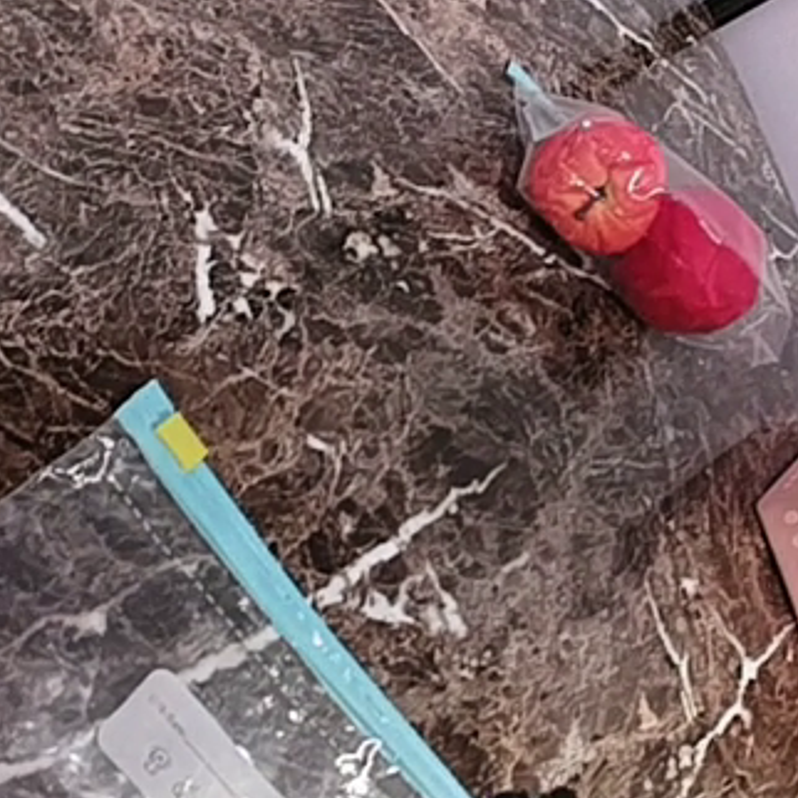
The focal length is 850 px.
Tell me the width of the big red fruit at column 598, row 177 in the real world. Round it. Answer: approx. 6 cm
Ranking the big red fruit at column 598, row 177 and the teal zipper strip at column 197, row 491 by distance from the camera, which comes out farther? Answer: the big red fruit
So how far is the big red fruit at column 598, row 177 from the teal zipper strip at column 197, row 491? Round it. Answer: approx. 23 cm
